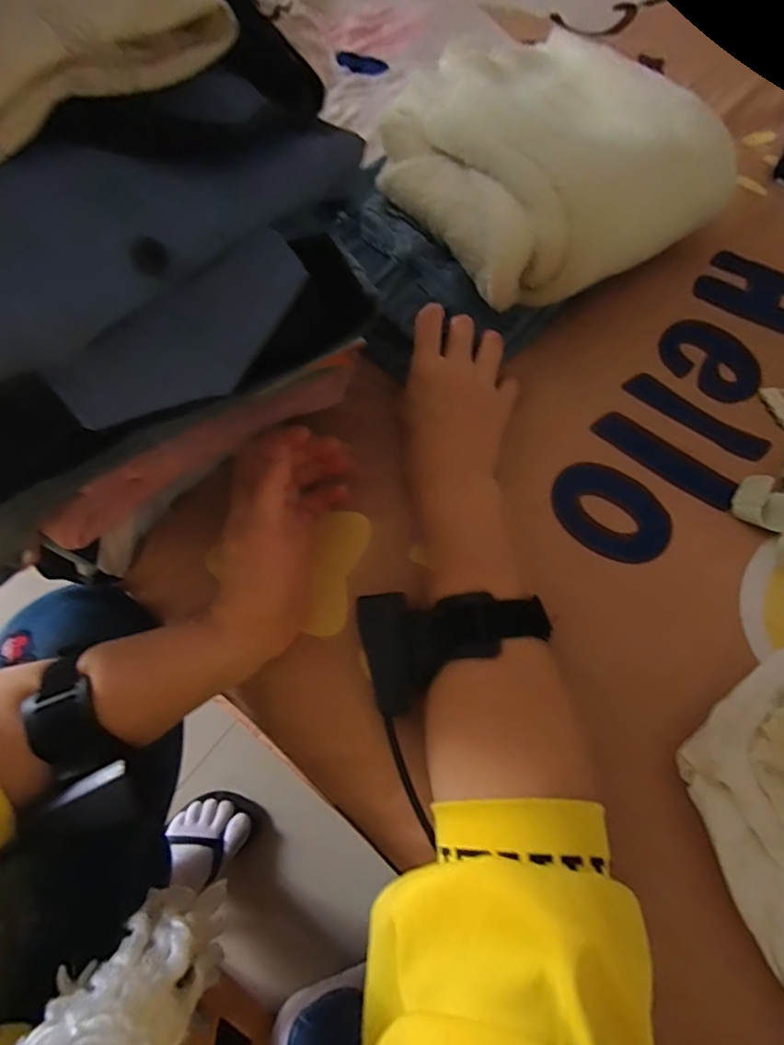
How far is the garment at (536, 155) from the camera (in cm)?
43.2
